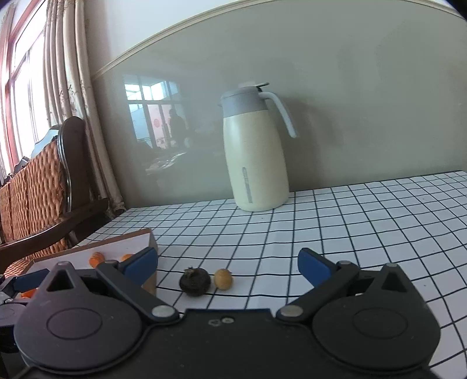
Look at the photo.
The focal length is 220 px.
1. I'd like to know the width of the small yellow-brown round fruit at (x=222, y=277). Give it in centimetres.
2.4
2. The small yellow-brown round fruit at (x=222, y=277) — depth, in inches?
10.2
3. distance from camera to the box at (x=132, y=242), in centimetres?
39.5
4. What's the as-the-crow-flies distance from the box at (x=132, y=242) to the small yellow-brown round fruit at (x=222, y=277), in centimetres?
22.9
